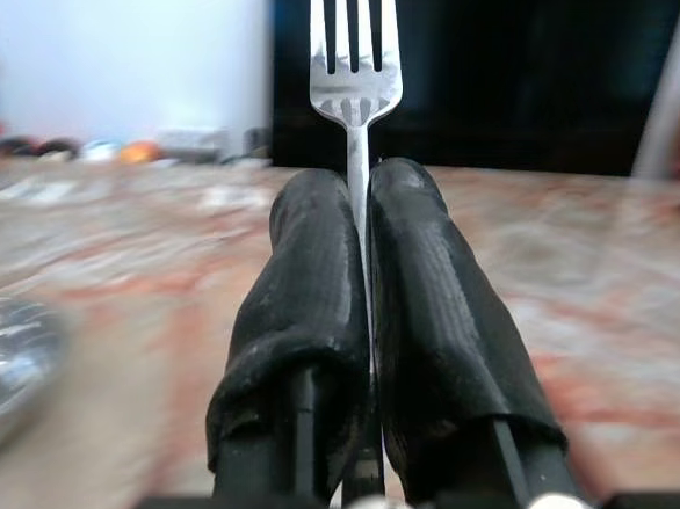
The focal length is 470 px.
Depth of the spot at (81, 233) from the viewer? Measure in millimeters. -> 544 mm.
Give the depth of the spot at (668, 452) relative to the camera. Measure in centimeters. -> 28.6 cm.
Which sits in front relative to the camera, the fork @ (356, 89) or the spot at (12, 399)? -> The fork @ (356, 89).
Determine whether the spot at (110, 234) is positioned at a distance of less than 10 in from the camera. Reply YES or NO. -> NO.
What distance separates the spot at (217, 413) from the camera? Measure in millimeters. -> 70 mm.
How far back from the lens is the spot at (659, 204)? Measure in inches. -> 34.6 in.
